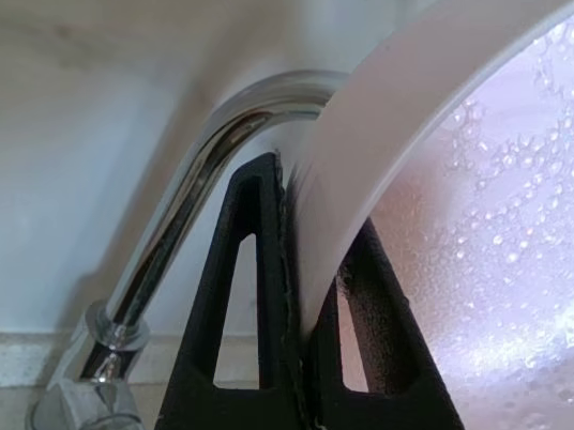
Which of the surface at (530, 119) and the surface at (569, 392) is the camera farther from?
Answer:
the surface at (569, 392)
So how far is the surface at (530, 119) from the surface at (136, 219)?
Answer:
about 34.6 cm
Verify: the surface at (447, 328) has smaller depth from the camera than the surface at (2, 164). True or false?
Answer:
true
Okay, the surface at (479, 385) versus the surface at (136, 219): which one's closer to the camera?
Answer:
the surface at (479, 385)
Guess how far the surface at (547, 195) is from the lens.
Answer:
about 18.4 cm
